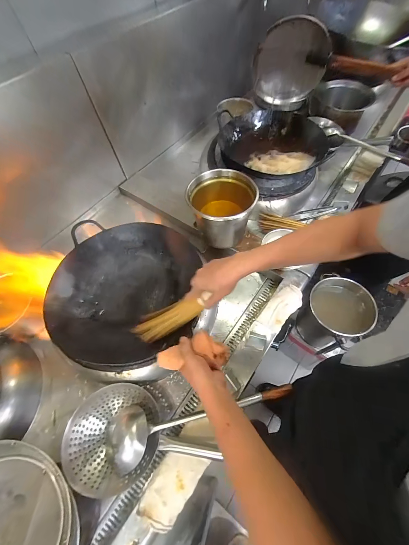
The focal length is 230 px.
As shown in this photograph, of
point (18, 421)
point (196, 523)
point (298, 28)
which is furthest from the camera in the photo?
point (196, 523)

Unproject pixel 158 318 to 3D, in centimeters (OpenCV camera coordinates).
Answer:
(-11.3, 11.6, 59.3)

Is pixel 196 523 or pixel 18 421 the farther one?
pixel 196 523

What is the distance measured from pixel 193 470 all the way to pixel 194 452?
0.135 feet

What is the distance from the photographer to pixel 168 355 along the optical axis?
50.7cm

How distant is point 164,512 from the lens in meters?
0.535

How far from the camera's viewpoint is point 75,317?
671 mm

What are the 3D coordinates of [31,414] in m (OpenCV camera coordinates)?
(-0.510, 0.423, 0.724)

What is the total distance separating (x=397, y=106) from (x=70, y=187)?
5.430 feet

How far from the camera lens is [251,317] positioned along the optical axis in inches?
31.98

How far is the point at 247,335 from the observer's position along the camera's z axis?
716 mm

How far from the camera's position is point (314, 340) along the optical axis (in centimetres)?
106.5

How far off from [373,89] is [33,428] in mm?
2096

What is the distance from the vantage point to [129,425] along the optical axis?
0.605 meters

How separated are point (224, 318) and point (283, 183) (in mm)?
592

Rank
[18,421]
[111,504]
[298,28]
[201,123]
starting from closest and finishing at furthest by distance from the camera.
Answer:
[111,504] → [18,421] → [298,28] → [201,123]

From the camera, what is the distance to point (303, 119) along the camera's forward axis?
98.5cm

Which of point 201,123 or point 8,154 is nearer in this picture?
point 8,154

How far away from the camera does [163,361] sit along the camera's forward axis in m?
0.505

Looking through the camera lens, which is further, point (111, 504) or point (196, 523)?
point (196, 523)

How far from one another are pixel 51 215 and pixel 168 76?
80.4 centimetres

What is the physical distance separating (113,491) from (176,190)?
100.8cm

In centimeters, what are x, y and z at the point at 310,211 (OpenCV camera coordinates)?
(44.5, -25.2, 94.4)
